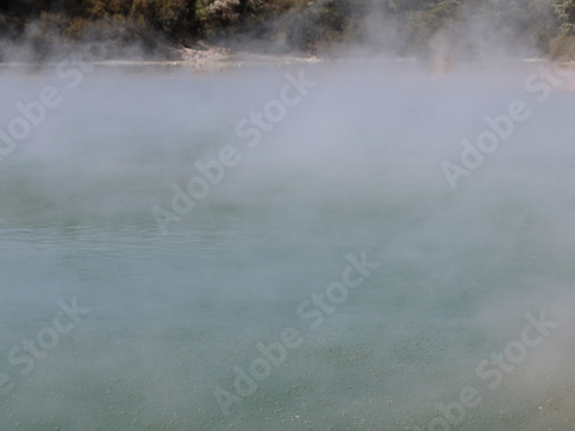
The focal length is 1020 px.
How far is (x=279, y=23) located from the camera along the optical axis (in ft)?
103

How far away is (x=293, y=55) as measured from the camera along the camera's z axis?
30602 mm

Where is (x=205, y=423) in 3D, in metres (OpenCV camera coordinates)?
(-0.56, 1.43, 7.27)

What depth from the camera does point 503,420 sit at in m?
7.22

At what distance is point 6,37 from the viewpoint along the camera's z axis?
28.1 m

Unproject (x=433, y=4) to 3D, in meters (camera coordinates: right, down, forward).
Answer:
(4.77, -6.89, 32.89)

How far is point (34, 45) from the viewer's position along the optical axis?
28253 mm

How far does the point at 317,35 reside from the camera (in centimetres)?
3141

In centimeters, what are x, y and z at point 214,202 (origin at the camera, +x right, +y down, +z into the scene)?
(-95, -19, 1367)

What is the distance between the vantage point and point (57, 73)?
86.8 ft

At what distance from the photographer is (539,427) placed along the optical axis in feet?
23.3

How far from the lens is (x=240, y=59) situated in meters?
29.8
